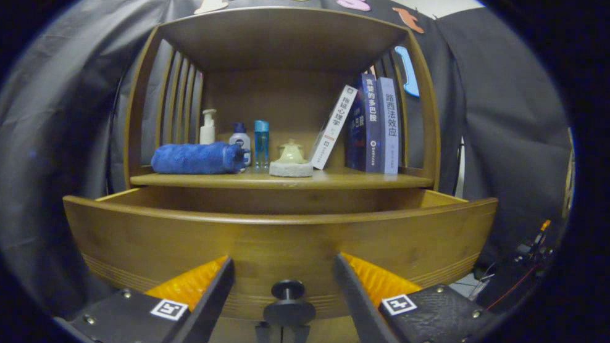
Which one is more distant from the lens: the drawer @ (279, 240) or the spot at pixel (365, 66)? the spot at pixel (365, 66)
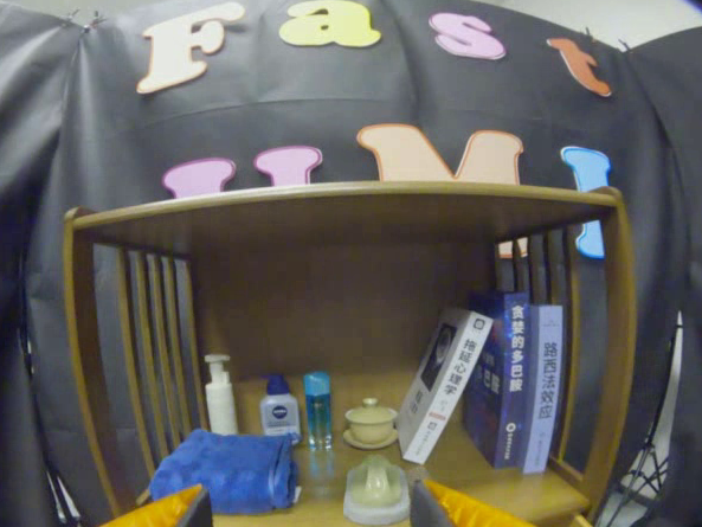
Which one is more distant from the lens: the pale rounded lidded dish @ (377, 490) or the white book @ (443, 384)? the white book
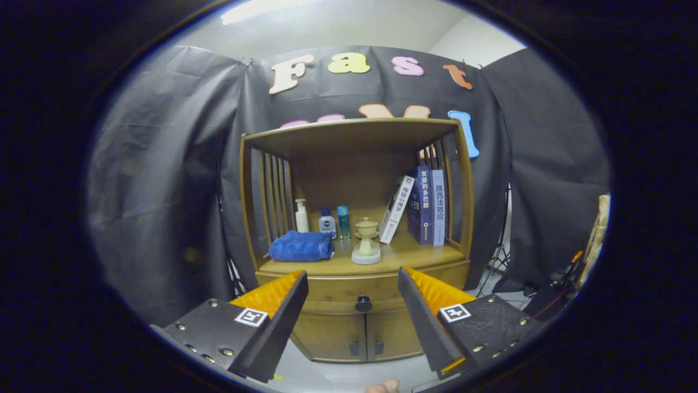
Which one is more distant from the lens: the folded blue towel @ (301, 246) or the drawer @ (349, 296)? the folded blue towel
